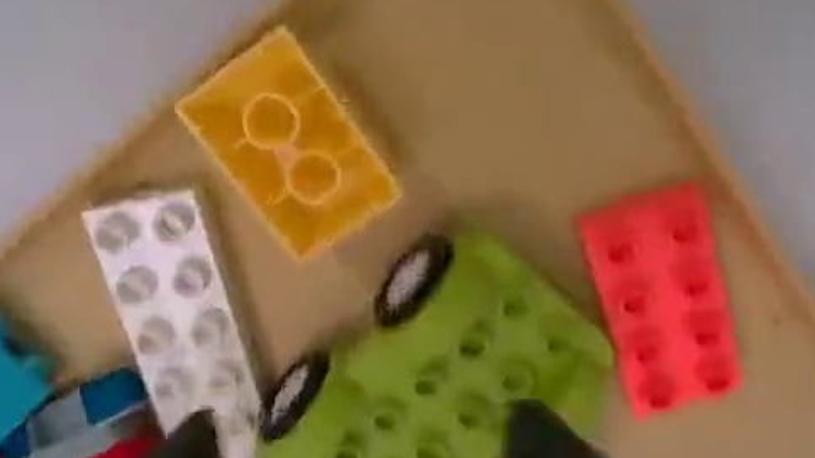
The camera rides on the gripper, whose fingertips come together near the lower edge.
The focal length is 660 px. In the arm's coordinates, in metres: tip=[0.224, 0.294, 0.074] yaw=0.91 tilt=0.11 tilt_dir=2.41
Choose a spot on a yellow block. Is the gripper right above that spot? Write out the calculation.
Yellow block: at (290, 145)
Spot straight below the gripper: (365, 236)
Gap right in the image: about -0.018 m
Gap up in the image: about 0.023 m
Image right, in the arm's axes = (cos(yaw), sin(yaw)) = (cos(0.91), sin(0.91)) = (0.614, 0.790)
Image up, in the arm's axes = (-sin(yaw), cos(yaw)) = (-0.790, 0.614)
Move = gap right * image right + gap up * image up = -0.018 * (0.614, 0.790) + 0.023 * (-0.790, 0.614) = (-0.029, 0.000) m
Goal = tip + move = (0.224, 0.294) + (-0.029, 0.000) = (0.195, 0.294) m
Length of the move = sqrt((-0.029)^2 + 0.000^2) = 0.029 m
Lined up (within 0.02 m)? 0.029 >= 0.02, so no
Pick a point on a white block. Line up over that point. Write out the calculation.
White block: at (175, 316)
Spot straight below the gripper: (365, 236)
Gap right in the image: about -0.055 m
Gap up in the image: about -0.032 m
Image right, in the arm's axes = (cos(yaw), sin(yaw)) = (cos(0.91), sin(0.91)) = (0.614, 0.790)
Image up, in the arm's axes = (-sin(yaw), cos(yaw)) = (-0.790, 0.614)
Move = gap right * image right + gap up * image up = -0.055 * (0.614, 0.790) + (-0.032) * (-0.790, 0.614) = (-0.008, -0.063) m
Goal = tip + move = (0.224, 0.294) + (-0.008, -0.063) = (0.216, 0.231) m
Length of the move = sqrt((-0.008)^2 + (-0.063)^2) = 0.064 m
Lined up to begin with (within 0.02 m)? 0.064 >= 0.02, so no
